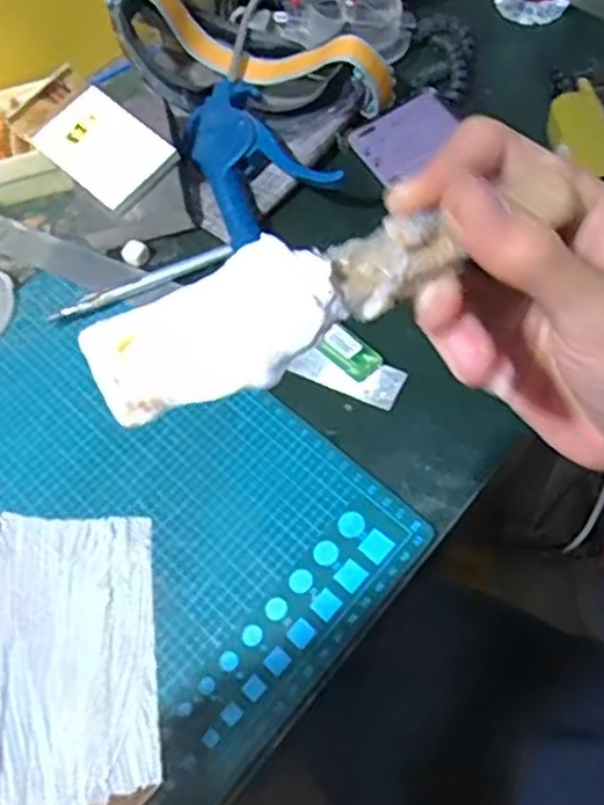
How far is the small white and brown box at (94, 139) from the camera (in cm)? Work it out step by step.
Opposite edges: (36, 93), (153, 187)
Actual size ≈ 9.7 cm
Size in pixels = √((153 - 36)² + (187 - 93)²) = 150 px
Focal length ≈ 760 px
Depth = focal length · actual size / size in pixels = 760 · 9.7 / 150 = 49.1 cm
